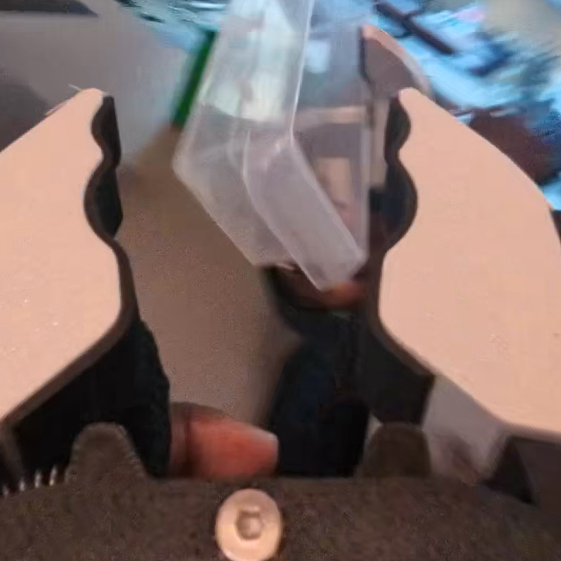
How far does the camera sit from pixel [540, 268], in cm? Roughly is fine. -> 8 centimetres
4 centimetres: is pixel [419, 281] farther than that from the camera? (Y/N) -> Y
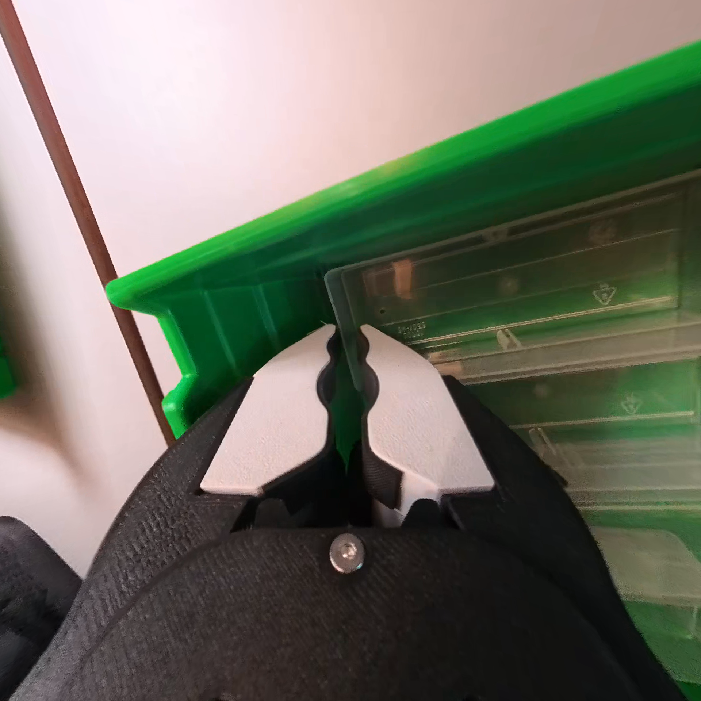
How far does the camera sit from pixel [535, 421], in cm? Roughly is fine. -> 16 centimetres
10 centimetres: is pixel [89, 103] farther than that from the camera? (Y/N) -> Y
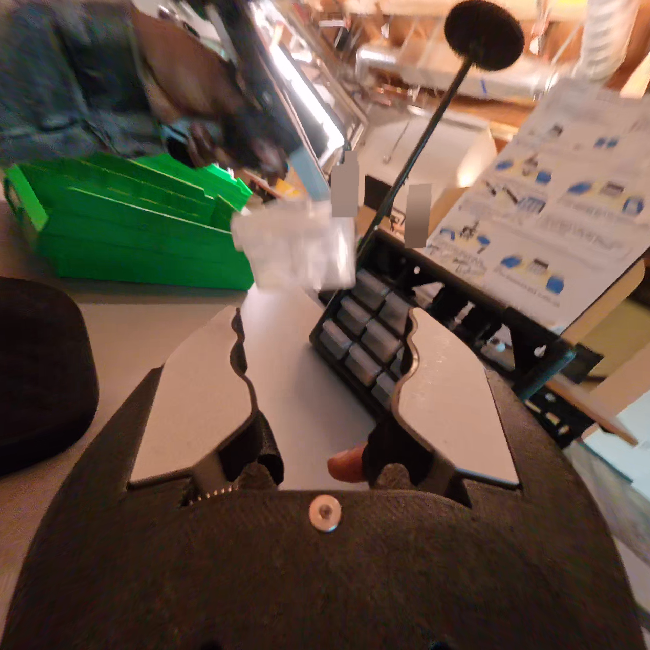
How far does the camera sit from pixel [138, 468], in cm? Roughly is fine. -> 6 centimetres
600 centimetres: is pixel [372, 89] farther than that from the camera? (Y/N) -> N
